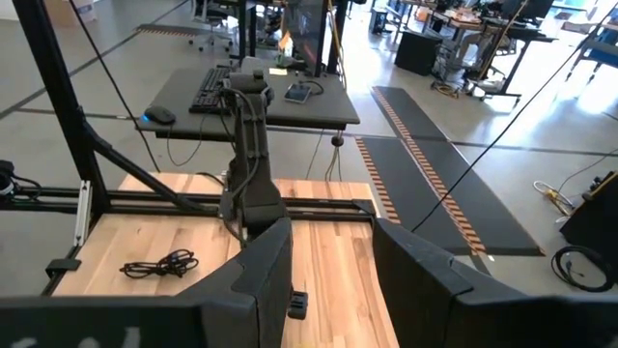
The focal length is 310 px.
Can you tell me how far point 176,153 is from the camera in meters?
1.128

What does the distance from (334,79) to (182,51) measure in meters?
3.829

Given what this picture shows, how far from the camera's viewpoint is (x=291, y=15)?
1.286 metres

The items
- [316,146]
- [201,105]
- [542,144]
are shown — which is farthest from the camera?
[542,144]

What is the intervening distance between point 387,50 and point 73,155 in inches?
250.04

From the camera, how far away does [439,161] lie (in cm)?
304.1

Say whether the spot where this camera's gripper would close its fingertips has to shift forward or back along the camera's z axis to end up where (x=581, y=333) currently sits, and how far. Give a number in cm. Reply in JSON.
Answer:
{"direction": "back", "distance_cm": 7.3}

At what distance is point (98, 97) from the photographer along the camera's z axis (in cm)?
313.3

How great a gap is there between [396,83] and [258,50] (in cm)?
210.8

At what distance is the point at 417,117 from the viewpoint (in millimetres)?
3826

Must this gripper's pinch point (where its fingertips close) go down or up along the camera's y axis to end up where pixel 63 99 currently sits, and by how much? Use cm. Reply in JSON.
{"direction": "up", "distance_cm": 16.9}

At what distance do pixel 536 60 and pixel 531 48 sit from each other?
0.215 meters

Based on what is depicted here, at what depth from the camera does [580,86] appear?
5449 millimetres

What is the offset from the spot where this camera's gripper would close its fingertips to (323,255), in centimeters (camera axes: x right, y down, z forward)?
(3.7, 18.6, 69.3)

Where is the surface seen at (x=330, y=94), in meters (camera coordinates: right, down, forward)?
(0.106, -0.337, 1.312)

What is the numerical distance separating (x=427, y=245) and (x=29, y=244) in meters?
0.930

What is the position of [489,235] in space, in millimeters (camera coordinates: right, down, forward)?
(1345, 440, 2288)

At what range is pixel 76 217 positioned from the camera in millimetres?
795

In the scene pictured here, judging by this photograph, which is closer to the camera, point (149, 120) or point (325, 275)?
point (325, 275)

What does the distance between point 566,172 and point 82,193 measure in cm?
407.4

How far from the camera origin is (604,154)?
3647 mm

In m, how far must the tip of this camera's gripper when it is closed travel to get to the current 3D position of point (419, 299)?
0.041

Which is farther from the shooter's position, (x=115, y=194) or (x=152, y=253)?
(x=115, y=194)

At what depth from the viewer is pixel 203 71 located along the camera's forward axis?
1.520 m

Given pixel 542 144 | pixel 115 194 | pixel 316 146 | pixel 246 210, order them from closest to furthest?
1. pixel 246 210
2. pixel 115 194
3. pixel 316 146
4. pixel 542 144

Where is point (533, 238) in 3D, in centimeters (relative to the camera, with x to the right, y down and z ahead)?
(171.2, 47.3, 233.8)

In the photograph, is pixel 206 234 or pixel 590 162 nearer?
pixel 206 234
